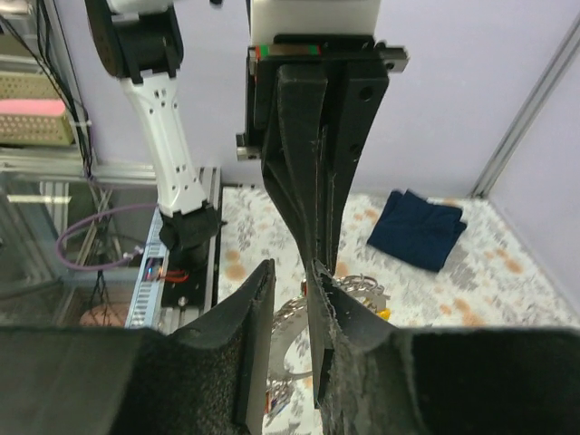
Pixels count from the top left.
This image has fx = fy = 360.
Estimate the camera's range to point (62,107). I need it in cm.

86.6 cm

Checking: how far is point (455,47) from my camera right now? I need it in cm.

73.8 cm

whats closer to the camera point (210,55) or point (40,143)

Point (210,55)

Tell me the distance from the viewpoint to point (205,103). I need it in cm.

77.0 cm

Judging from the image, how far is point (449,77) from point (210,55)? I need it in cm.

51.7 cm

Find the depth of point (449,77). I need it in cm.

78.2 cm

